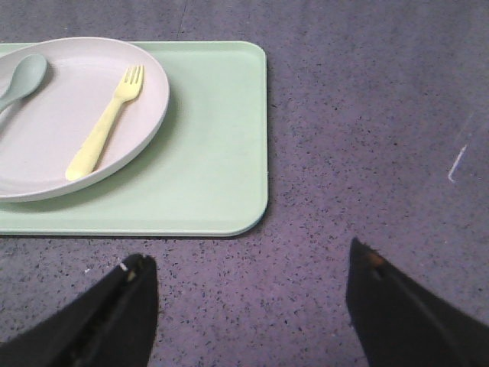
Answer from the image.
[request] Going 9 inches along the direction the fingers point: short of the spoon seen at (x=29, y=72) still? Yes or no?
[reply] yes
[request] Which direction, up or down in its own view, must the hand go to point right at the spoon seen at (x=29, y=72)?
[reply] up
[request] quick check: the fork seen at (x=85, y=160) left or right of the tool tip
[reply] left
[request] How far away along the pointing direction is the plate seen at (x=44, y=128) from the gripper fingertips? Answer in inches.
[reply] about 10.5 inches
[request] Estimate the left/right move needed to align the gripper with the spoon seen at (x=29, y=72). Answer in inches.
[reply] left 9.3 inches
[request] Would a 4 inches advance of the TCP along its approach vector fall short of the fork seen at (x=85, y=160)? Yes or no?
[reply] yes
[request] How far must the arm move sideways so the gripper is aligned with the plate seen at (x=44, y=128)? Answer in inches.
[reply] left 7.9 inches
